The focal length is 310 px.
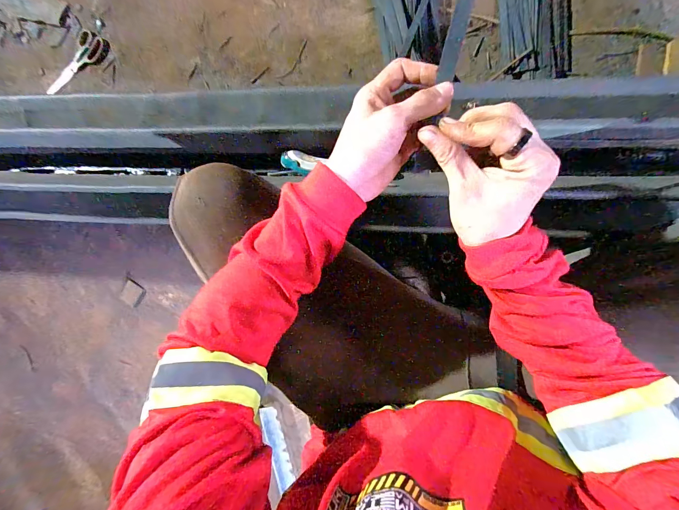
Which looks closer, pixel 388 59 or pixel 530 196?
pixel 530 196

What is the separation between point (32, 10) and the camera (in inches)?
31.81

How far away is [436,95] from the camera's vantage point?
249 mm

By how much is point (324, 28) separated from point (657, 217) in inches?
28.68

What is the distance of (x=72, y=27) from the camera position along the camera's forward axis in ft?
2.636

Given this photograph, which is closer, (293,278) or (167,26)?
(293,278)

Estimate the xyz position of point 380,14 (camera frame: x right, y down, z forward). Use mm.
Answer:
(91, -531, 675)

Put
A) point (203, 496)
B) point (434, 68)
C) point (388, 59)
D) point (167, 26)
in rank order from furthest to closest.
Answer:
point (167, 26) → point (388, 59) → point (434, 68) → point (203, 496)

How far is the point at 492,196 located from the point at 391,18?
638mm

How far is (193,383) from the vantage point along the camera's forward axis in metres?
0.258

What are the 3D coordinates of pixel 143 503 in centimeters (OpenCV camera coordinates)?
(-11.5, 14.5, 17.9)

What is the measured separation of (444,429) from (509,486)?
2.26 inches

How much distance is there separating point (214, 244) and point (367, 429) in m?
0.238

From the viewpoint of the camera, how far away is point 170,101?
49.0cm

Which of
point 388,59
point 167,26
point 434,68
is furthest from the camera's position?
point 167,26

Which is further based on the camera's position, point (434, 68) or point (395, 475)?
point (434, 68)

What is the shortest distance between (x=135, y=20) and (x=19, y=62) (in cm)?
42.1

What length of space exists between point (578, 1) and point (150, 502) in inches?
41.65

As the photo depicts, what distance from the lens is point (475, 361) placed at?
0.360 m

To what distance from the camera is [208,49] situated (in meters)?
0.762

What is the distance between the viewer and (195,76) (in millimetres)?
785

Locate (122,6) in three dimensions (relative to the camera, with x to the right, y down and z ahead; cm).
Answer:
(-55.0, -63.2, 77.5)

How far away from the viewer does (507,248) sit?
240 millimetres
